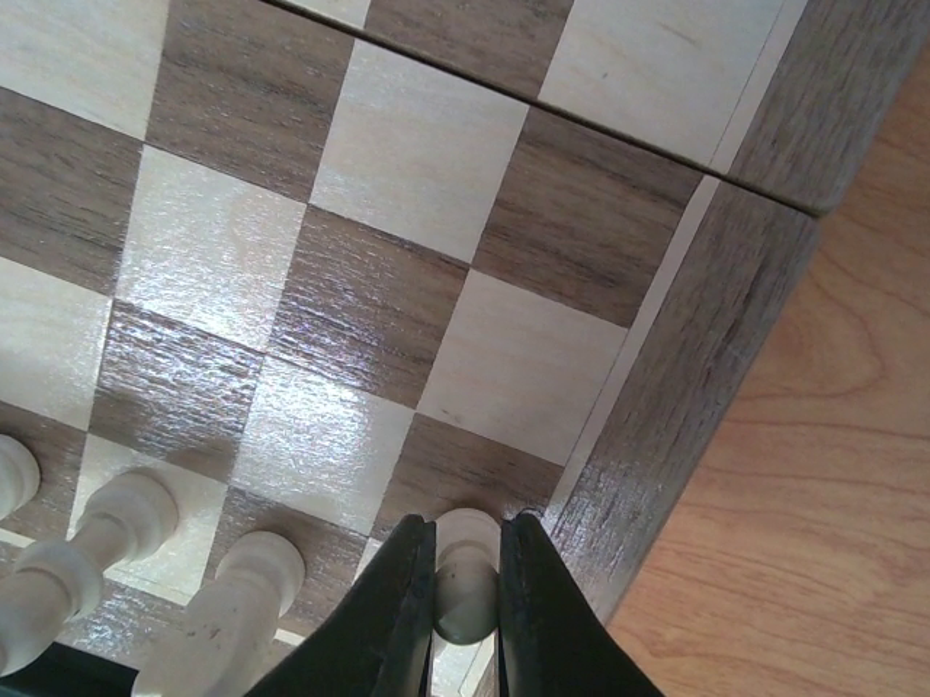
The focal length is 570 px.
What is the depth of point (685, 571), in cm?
14.3
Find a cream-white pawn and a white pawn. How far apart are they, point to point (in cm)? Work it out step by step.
Cream-white pawn: at (21, 475), depth ≈ 11.4 cm
White pawn: at (211, 659), depth ≈ 9.0 cm
Difference across the image ≈ 5.5 cm
Depth difference = 11.4 − 9.0 = 2.4 cm
Straight-line distance = √(difference across the image² + depth difference²) = √(5.5² + 2.4²) = 6.0 cm
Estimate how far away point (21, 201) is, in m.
0.10
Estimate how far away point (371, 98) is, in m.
0.10
